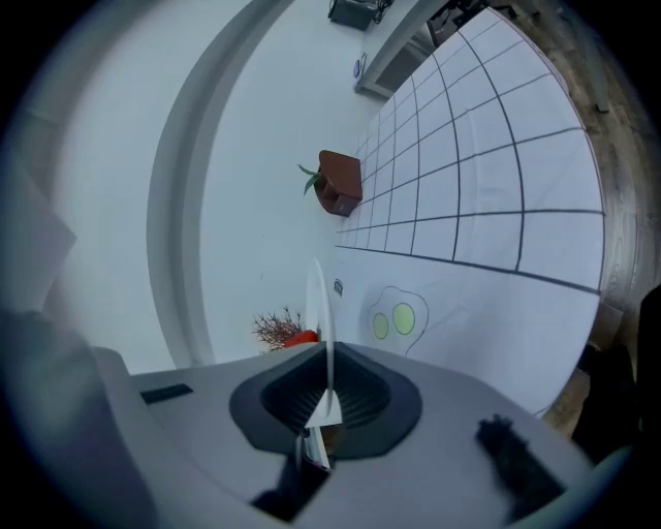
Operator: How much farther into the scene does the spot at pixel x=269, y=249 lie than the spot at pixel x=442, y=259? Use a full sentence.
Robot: Relative to the camera, the spot at pixel x=269, y=249 is deeper than the spot at pixel x=442, y=259 by 446 millimeters.
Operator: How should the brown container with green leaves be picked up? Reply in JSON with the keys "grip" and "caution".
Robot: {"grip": "hold the sides of the brown container", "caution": "avoid pulling on or crushing the leaves"}
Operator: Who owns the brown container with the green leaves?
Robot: Can't tell from the photo.
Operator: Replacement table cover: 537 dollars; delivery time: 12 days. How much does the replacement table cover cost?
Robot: 537 dollars
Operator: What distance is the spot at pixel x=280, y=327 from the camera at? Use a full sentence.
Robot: The image puts the spot at pixel x=280, y=327 at a depth of 460 millimeters.
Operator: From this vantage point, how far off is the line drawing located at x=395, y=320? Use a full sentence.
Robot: From the viewpoint of this photo, the line drawing located at x=395, y=320 is 227 millimeters away.
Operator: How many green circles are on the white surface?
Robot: There are two green circles.
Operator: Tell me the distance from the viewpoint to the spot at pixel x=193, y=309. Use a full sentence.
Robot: The spot at pixel x=193, y=309 lies at roughly 564 millimeters from the camera.
